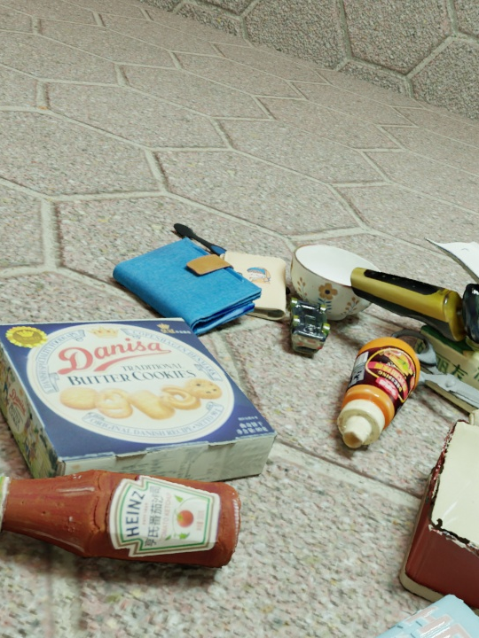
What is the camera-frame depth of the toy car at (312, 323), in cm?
89.0
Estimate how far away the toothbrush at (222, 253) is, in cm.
101.8
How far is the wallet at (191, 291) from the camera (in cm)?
87.7
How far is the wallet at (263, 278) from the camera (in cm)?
94.8
